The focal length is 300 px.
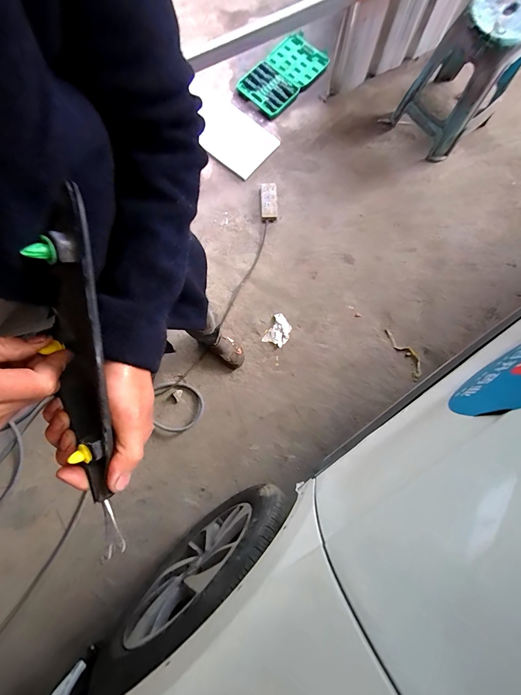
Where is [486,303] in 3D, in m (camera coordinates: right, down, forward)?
(1.105, -0.214, 1.485)

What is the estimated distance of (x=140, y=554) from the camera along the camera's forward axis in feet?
4.250

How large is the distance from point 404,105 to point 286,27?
863 millimetres

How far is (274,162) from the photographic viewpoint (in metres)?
1.627

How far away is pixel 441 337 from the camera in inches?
56.60

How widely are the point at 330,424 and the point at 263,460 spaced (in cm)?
34.0

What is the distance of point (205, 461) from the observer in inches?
51.48

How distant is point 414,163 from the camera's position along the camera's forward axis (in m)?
1.664

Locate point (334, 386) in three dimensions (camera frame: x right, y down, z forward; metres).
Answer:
(0.340, 0.178, 1.392)

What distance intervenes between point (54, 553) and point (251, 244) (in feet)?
5.307

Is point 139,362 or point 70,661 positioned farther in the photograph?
point 70,661

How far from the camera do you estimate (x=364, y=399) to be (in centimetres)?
138.2

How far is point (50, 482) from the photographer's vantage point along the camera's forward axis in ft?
4.300

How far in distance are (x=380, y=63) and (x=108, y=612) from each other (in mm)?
2877

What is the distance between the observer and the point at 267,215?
1.507 meters

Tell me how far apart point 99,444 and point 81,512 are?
1.356m

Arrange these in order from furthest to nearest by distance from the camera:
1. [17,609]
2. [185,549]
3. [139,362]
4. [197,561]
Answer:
1. [17,609]
2. [185,549]
3. [197,561]
4. [139,362]

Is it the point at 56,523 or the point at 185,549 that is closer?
the point at 185,549

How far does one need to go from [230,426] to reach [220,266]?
0.761m

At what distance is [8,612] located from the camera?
1.244 meters

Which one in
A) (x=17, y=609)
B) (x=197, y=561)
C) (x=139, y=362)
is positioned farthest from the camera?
(x=17, y=609)

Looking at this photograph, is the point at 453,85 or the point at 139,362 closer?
the point at 139,362

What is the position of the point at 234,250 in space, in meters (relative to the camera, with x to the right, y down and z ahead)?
(-0.128, -0.486, 1.515)
